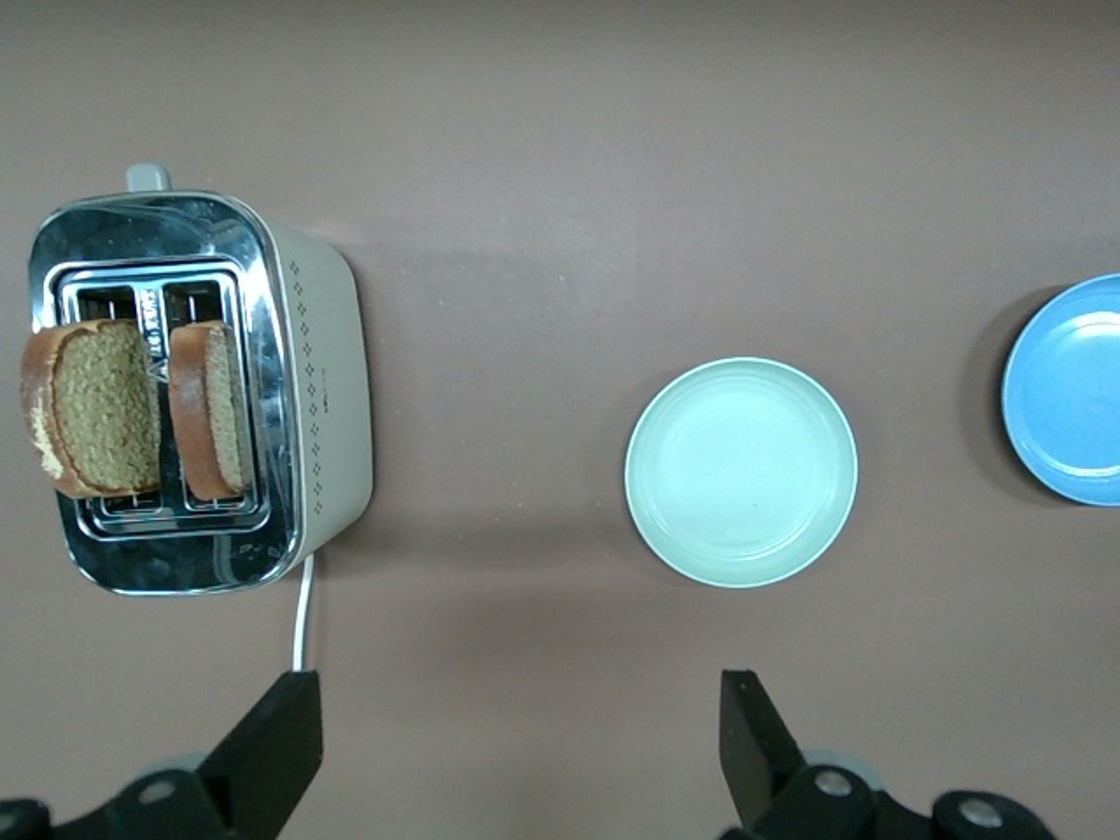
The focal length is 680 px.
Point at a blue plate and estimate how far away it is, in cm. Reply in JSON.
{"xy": [1063, 366], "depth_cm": 58.0}
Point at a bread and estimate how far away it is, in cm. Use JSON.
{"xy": [88, 392], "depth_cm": 38.8}
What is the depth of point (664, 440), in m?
0.591
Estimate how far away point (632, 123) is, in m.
0.574
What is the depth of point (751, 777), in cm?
12.4
